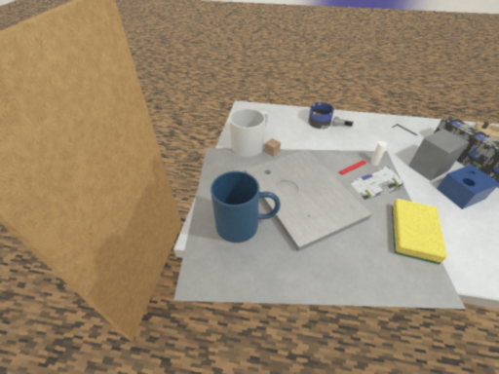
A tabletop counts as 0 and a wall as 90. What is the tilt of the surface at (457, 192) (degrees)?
90 deg
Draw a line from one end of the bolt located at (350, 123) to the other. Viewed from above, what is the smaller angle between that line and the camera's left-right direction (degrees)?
17 deg
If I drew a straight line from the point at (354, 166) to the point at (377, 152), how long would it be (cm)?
5.5 cm
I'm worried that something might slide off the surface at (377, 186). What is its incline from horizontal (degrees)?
14 deg
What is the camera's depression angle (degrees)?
46 deg
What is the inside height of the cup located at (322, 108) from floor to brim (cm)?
3.7 cm
